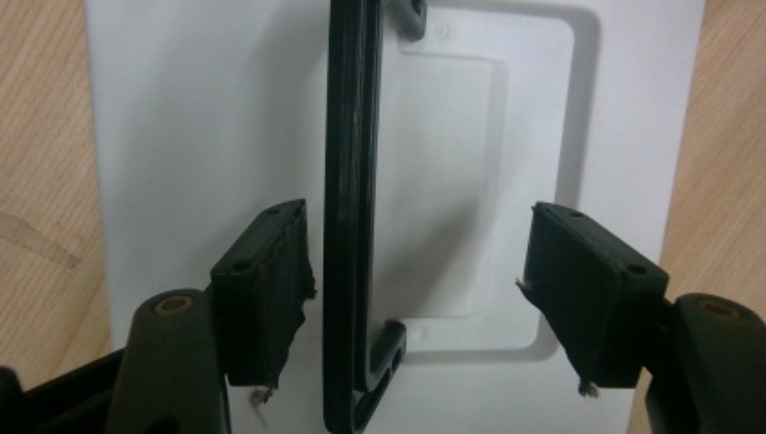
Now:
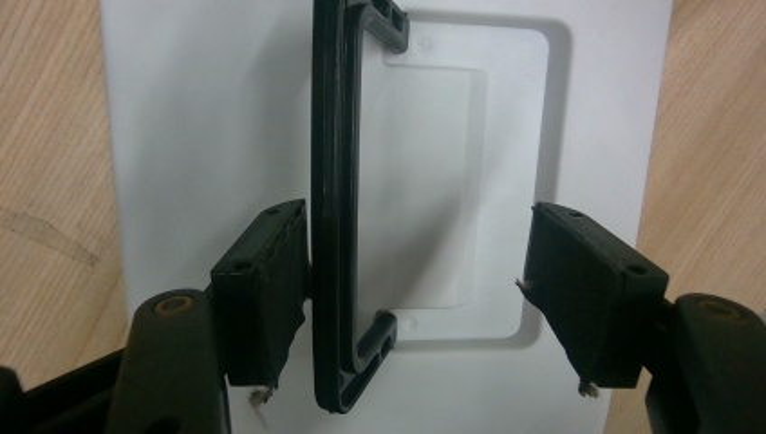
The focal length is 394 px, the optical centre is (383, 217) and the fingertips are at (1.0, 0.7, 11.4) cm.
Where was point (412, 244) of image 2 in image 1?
[426, 250]
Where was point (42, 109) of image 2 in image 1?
[18, 95]
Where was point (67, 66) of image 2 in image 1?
[47, 47]
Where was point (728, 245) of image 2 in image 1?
[749, 251]
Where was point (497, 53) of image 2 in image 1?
[520, 43]
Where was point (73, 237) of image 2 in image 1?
[51, 237]
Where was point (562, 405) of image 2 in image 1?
[580, 420]
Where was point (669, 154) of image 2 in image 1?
[690, 156]
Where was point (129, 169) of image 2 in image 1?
[114, 166]
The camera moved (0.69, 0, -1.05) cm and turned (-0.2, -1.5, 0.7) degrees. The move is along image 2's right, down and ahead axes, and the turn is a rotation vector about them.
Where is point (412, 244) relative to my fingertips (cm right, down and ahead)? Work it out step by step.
In image 1: (426, 250)
Lens distortion: small
Without the rotation = (426, 250) rotated by (0.2, 1.5, -0.7) degrees = (437, 248)
Shift in x = 437 - 412 = 25 px
Pixels from centre = 437 - 383 = 54 px
Depth = (focal length * move right - pixels from centre * move ahead) / shift = (394 * 0.69 - 54 * (-1.05)) / 25 = (271.86 - (-56.7)) / 25 = 328.56 / 25 = 13.1 cm
Right of the camera = (x - centre x) * depth / focal length = (412 - 383) * 13.1 / 394 = 1.0 cm
Down from the camera = (y - centre y) * depth / focal length = (244 - 217) * 13.1 / 394 = 0.9 cm
From the fingertips = (right, down, depth) - fingertips = (1.0, 0.9, 13.1) - (1.0, 0.7, 11.4) = (0.0, 0.2, 1.7) cm
Between the fingers? no
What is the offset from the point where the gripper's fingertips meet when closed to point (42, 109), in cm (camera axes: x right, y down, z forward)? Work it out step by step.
In image 1: (18, 95)
Lens distortion: small
Without the rotation = (18, 95) rotated by (0.2, 1.5, -0.7) degrees = (35, 101)
Shift in y = 101 - 109 = -8 px, too small to triangulate
Depth: about 13.9 cm
Right of the camera: about -12.2 cm
Down from the camera: about -3.9 cm
From the fingertips = (right, down, depth) - fingertips = (-12.2, -3.9, 13.9) - (1.0, 0.7, 11.4) = (-13.2, -4.6, 2.5) cm
Between the fingers? no
